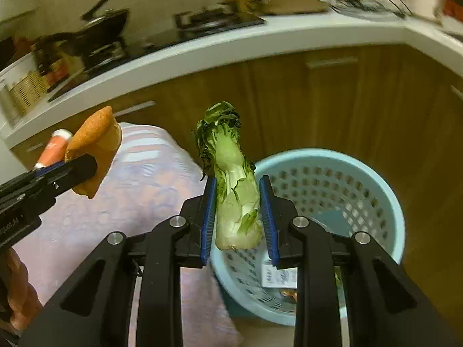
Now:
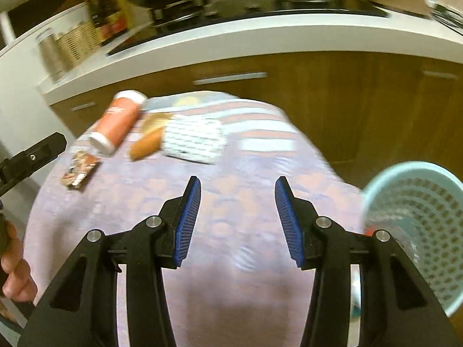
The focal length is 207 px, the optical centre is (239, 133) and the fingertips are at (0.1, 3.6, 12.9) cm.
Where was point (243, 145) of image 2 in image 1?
[124, 158]
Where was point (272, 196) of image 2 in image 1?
[136, 193]
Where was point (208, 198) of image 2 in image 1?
[99, 198]
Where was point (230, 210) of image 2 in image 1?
[110, 204]
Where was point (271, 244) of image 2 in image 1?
[131, 226]
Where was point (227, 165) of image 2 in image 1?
[113, 174]
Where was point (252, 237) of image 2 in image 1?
[120, 221]
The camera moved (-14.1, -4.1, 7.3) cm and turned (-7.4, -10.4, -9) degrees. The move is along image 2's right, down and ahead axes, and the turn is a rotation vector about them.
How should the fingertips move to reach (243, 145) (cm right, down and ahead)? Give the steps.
In image 1: (124, 158)
Lens distortion: too large to triangulate
Depth by eye ≈ 26.7 cm
Right of the camera = (x - centre x) * depth / focal length = (243 - 239) * 26.7 / 207 = 0.5 cm
Down from the camera = (y - centre y) * depth / focal length = (145 - 133) * 26.7 / 207 = 1.5 cm
From the fingertips = (right, down, depth) - fingertips = (0.5, 1.5, 26.7) - (0.1, 3.6, 12.9) = (0.4, -2.1, 13.8) cm
If I closed now, would that point be between the fingertips? no
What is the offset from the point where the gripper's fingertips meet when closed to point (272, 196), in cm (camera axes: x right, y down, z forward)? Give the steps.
In image 1: (136, 193)
Lens distortion: too large to triangulate
Depth by eye ≈ 21.6 cm
Right of the camera ≈ 3.6 cm
Down from the camera ≈ 6.9 cm
From the fingertips = (right, down, depth) - fingertips = (3.6, 6.9, 21.6) - (0.1, 3.6, 12.9) = (3.5, 3.3, 8.7) cm
If I closed now, would that point be between the fingertips? no
